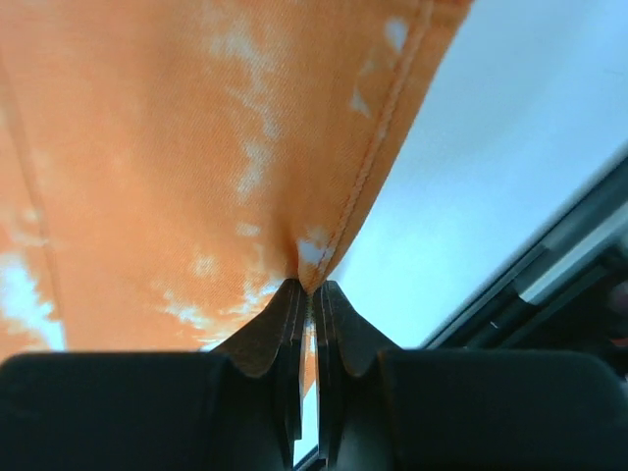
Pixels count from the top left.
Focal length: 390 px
Which is closer to the camera if you compare the surface at (121, 326) and the surface at (432, 168)?
Answer: surface at (432, 168)
Please report the distance between the lens and the surface at (165, 294). (in centimetres) Just the number.
Answer: 18.8
Verify: the surface at (405, 261) has smaller depth from the camera than the surface at (61, 222).
Answer: no
